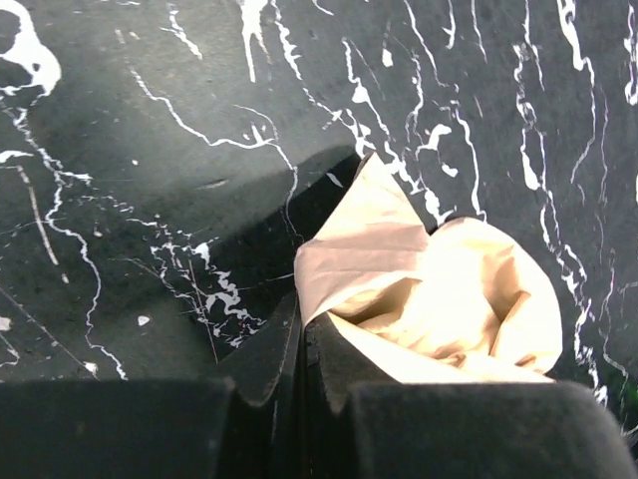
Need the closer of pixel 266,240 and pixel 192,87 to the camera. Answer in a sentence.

That's pixel 192,87.

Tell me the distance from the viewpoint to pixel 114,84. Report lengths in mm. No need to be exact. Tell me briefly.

Around 148mm.

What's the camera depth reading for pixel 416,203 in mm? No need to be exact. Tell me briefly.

Looks like 224mm.

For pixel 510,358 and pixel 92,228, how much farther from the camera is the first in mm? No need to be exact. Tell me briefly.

Around 102mm deeper.

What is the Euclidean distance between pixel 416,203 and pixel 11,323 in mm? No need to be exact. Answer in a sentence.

I'd say 184mm.

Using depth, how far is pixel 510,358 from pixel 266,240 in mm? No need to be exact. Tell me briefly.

Estimated: 169mm.

